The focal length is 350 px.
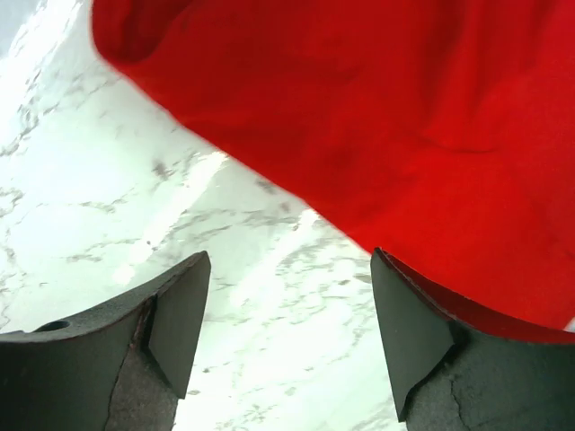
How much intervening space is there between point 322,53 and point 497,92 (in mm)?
138

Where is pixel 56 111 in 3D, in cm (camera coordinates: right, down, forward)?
(-10.9, -4.9, 16.1)

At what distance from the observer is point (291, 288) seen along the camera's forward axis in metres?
0.266

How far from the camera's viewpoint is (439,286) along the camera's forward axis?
0.104 metres

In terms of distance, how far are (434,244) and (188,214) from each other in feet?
0.666

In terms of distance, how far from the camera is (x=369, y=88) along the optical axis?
20.5 cm

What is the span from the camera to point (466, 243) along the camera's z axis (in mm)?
313

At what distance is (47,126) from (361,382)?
0.350 m

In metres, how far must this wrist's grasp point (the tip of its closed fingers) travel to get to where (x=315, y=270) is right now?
0.121

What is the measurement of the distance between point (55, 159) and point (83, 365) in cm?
14.6

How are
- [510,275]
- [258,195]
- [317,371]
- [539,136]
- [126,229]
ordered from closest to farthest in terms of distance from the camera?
1. [126,229]
2. [258,195]
3. [539,136]
4. [317,371]
5. [510,275]

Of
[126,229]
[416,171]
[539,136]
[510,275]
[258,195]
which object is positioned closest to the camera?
[126,229]

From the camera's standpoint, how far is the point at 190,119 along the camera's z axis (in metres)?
0.179

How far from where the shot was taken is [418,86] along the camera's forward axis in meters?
0.217

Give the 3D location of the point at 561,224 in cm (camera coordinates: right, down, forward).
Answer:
(27.7, 0.7, 35.9)

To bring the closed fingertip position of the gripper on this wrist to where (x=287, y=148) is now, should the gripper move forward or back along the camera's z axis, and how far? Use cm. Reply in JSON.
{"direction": "forward", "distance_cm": 5.6}

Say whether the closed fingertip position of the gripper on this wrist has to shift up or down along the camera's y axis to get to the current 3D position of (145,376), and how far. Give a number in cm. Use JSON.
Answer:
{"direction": "down", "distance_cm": 2.0}

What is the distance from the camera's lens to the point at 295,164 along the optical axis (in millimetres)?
212

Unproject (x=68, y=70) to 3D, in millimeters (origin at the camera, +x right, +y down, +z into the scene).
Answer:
(-100, -66, 156)

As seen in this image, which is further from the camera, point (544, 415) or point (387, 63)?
point (387, 63)

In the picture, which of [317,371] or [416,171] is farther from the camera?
[317,371]

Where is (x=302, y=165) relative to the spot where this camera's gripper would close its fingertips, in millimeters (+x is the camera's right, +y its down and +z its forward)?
(8, -50, 64)

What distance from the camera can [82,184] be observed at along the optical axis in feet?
0.588

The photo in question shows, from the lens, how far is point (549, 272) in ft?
1.308

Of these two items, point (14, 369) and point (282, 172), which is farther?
point (282, 172)

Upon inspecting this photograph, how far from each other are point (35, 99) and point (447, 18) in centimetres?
21.8

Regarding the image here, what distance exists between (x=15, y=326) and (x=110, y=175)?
10.9 cm
